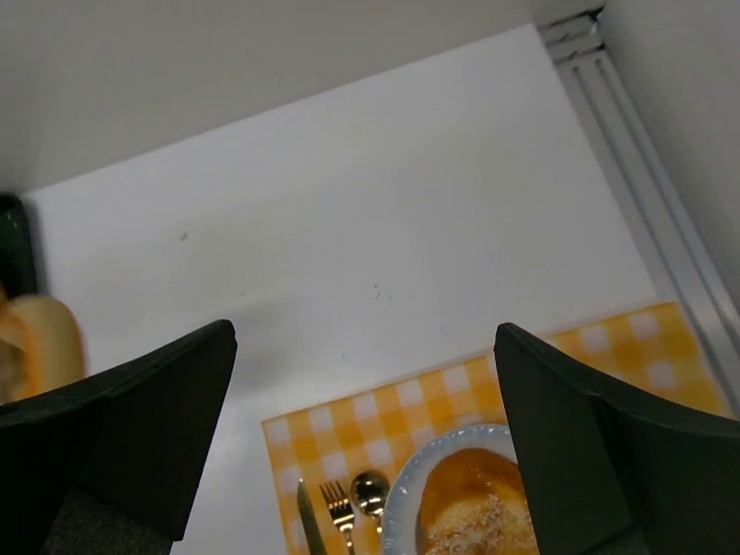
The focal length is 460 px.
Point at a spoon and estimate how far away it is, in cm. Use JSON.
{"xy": [368, 490], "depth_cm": 46.1}
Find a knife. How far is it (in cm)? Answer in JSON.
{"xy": [312, 532], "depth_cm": 47.0}
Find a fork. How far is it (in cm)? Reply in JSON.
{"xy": [335, 496], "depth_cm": 47.3}
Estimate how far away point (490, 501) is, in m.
0.359
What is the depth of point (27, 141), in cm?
55.0
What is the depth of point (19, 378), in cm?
33.5
